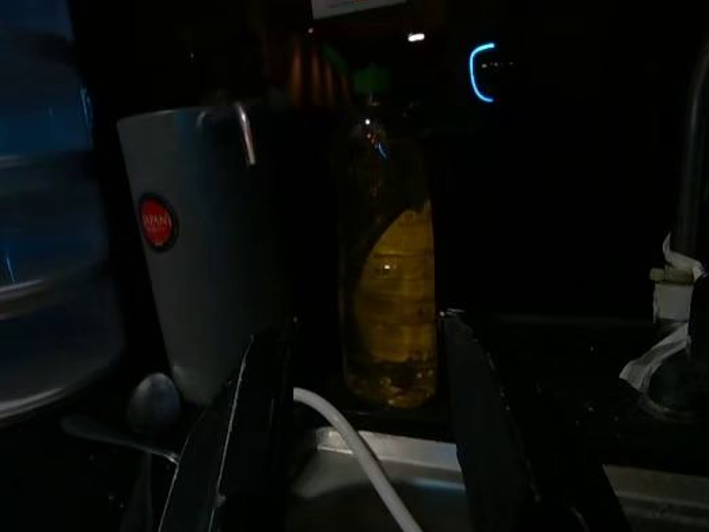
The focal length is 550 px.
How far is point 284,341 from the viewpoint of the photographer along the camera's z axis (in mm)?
94

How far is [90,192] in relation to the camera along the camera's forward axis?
20.65 inches

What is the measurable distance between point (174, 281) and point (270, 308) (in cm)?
7.9

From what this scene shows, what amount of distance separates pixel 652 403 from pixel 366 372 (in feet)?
0.69

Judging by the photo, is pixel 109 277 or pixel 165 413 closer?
pixel 165 413

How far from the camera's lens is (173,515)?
0.217 feet

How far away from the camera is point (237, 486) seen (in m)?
0.07

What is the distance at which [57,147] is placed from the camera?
0.51 meters

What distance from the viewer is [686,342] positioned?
1.126ft

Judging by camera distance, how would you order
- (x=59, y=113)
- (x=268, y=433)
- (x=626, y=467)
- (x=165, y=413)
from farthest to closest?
(x=59, y=113), (x=165, y=413), (x=626, y=467), (x=268, y=433)

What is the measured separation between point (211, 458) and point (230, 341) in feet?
1.22

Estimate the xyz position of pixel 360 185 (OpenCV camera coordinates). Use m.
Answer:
(0.004, -0.062, 0.415)

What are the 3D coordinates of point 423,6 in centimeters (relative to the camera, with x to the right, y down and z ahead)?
(5.3, -20.5, 42.8)

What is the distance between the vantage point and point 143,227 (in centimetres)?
42.7

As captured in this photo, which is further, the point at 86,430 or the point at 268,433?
the point at 86,430

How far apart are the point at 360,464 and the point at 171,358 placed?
0.18 metres

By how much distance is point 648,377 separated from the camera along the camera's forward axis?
357 mm

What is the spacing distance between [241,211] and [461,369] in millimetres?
336

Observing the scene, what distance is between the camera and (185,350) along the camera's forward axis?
0.44 m

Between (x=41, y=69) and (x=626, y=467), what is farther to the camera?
(x=41, y=69)

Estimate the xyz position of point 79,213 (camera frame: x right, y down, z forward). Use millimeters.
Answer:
(-273, -52, 530)

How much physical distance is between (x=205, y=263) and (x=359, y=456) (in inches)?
7.18

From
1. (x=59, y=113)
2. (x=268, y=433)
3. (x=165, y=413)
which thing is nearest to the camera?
(x=268, y=433)
